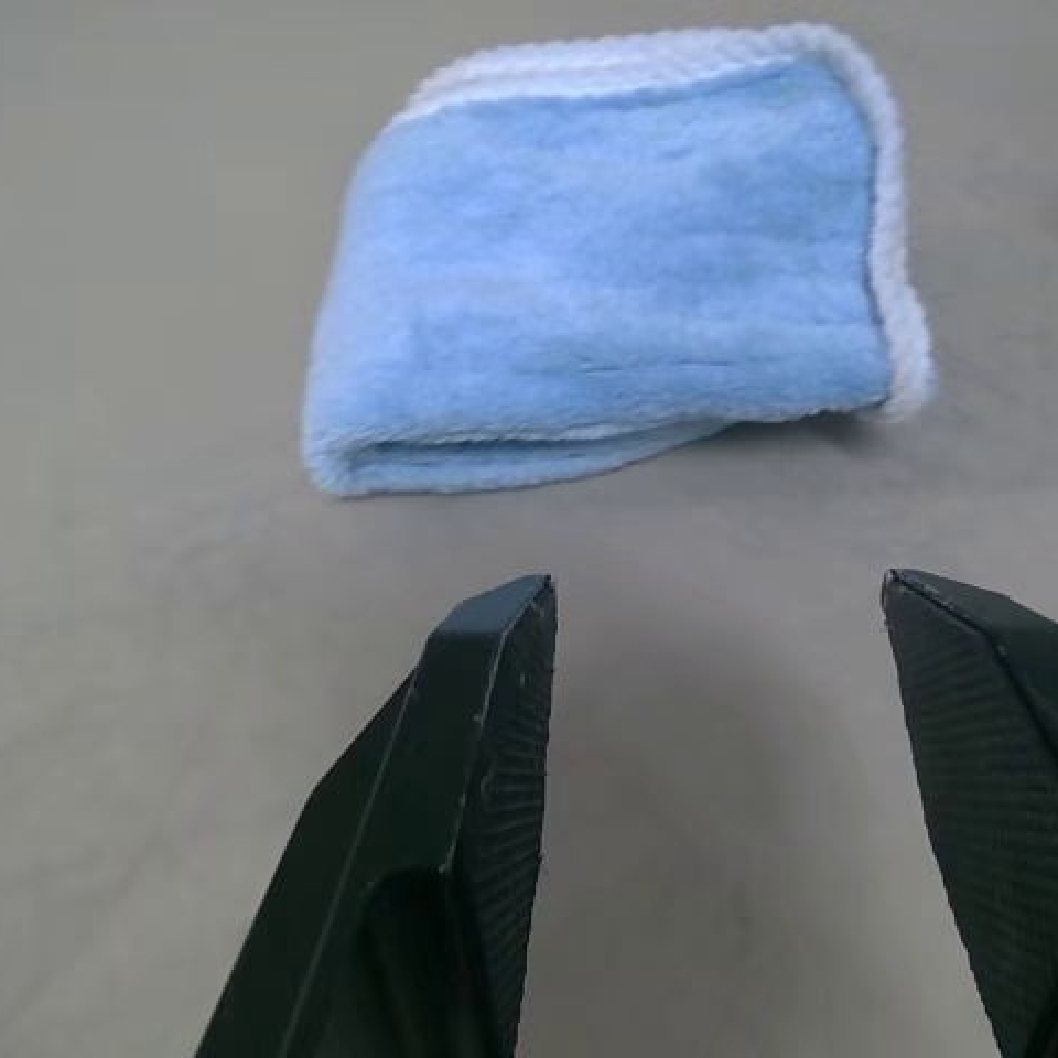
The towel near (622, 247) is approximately 14 cm in width.
